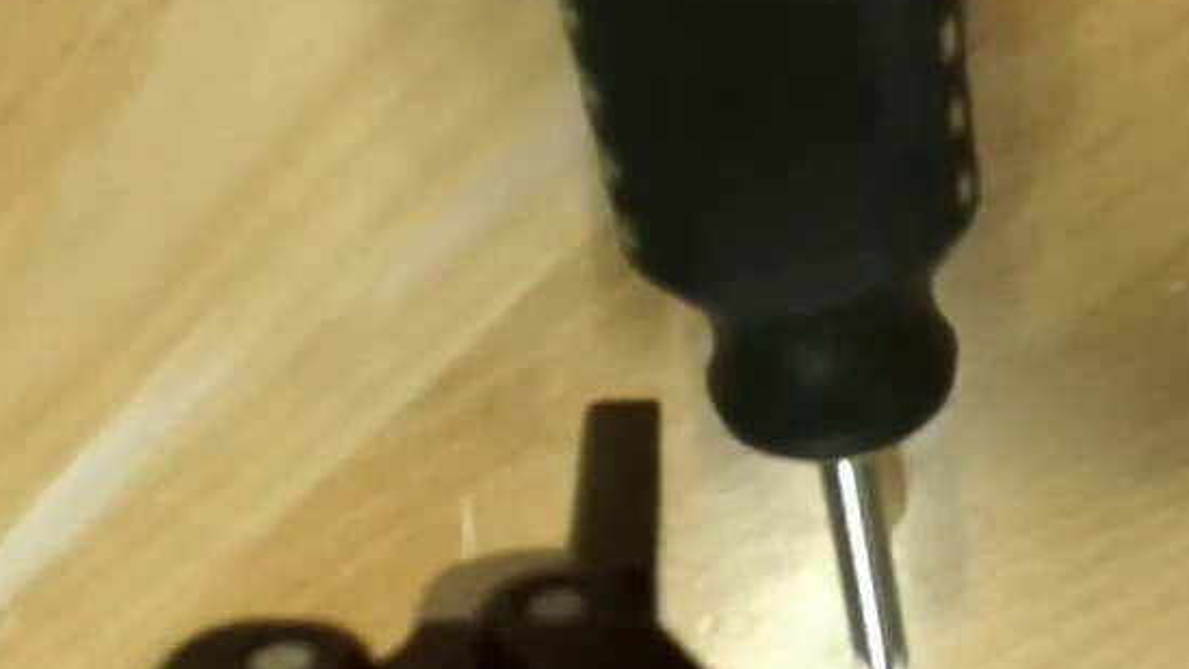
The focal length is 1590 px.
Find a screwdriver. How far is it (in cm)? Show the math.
Position in the image: (778, 68)
Edges: (622, 243), (979, 180)
Apparent size = sqrt((979 - 622)^2 + (243 - 180)^2) = 363 px
Physical size: about 3.8 cm
Distance = focal length * physical size / apparent size = 1590 * 3.8 / 363 = 16.6 cm
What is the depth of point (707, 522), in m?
0.22
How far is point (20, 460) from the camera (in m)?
0.23
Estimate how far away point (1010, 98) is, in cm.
18.8
